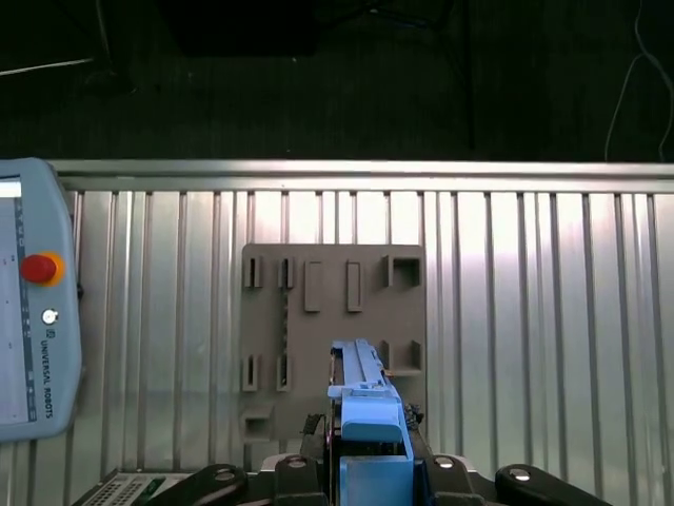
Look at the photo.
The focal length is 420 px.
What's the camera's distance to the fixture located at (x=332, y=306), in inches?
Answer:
The depth is 18.3 in.
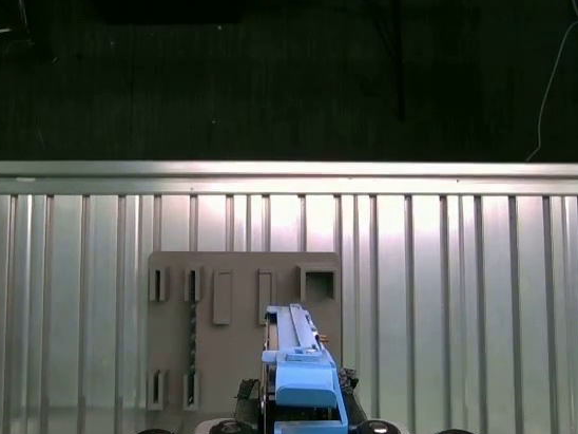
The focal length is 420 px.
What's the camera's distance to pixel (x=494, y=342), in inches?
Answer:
The depth is 18.4 in.
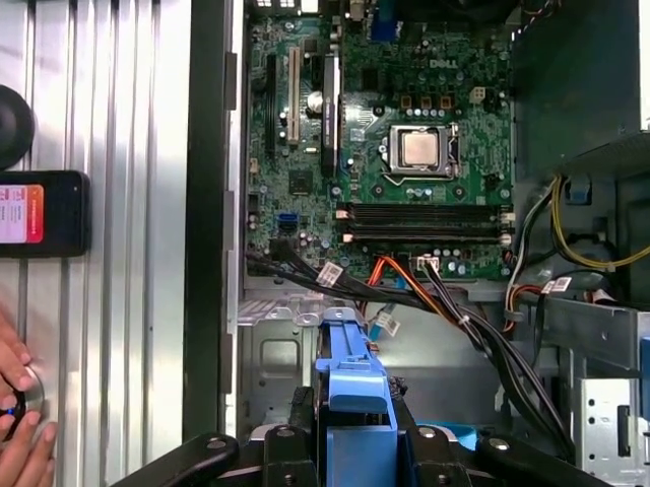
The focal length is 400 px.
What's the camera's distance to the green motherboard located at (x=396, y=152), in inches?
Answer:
The depth is 14.4 in.
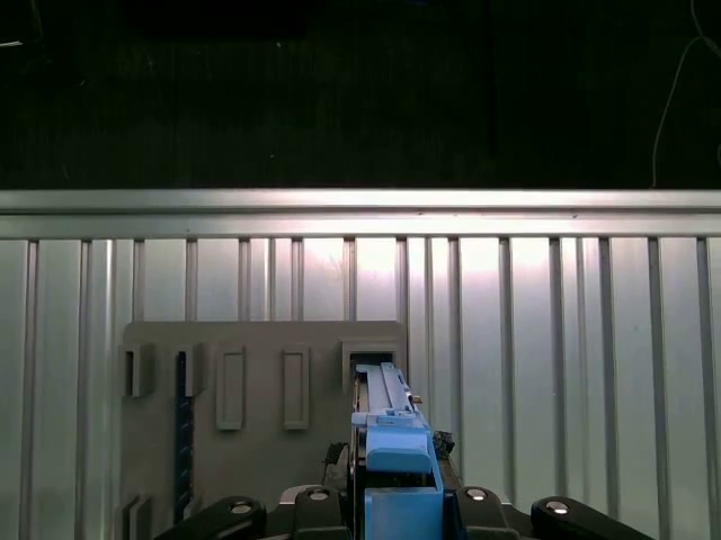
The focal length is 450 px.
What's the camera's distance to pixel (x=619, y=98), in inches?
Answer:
The depth is 46.8 in.
